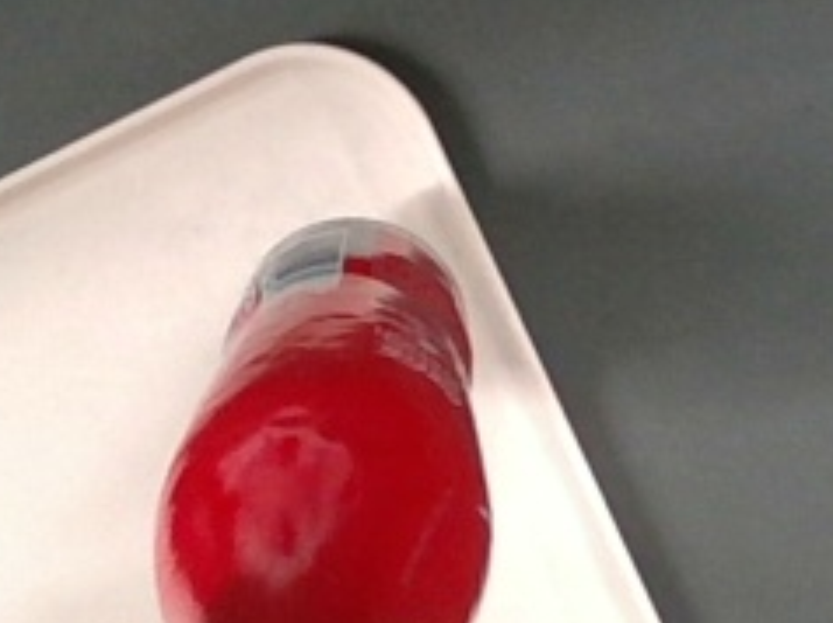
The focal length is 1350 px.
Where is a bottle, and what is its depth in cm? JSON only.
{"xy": [313, 502], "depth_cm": 17.0}
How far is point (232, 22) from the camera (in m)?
0.334
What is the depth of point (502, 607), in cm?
34.8
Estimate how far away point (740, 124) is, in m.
0.322
